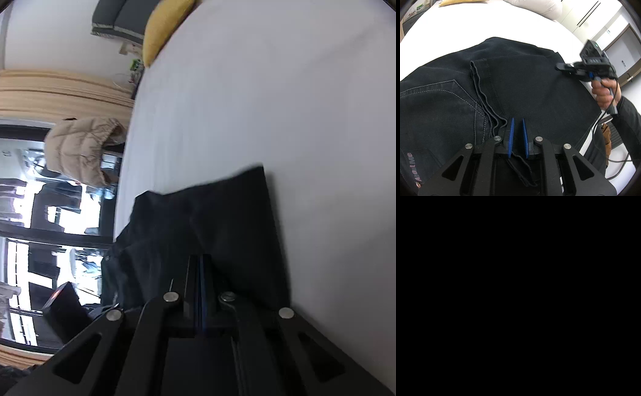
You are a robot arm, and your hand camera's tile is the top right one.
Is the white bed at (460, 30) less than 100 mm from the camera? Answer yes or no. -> No.
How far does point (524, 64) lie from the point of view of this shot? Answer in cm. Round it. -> Approximately 18 cm.
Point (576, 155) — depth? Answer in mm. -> Approximately 56 mm.
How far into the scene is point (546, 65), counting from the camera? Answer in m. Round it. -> Approximately 0.20 m.
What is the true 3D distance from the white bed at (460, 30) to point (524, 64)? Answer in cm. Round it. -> Approximately 27 cm.
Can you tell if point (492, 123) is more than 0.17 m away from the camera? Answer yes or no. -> No.
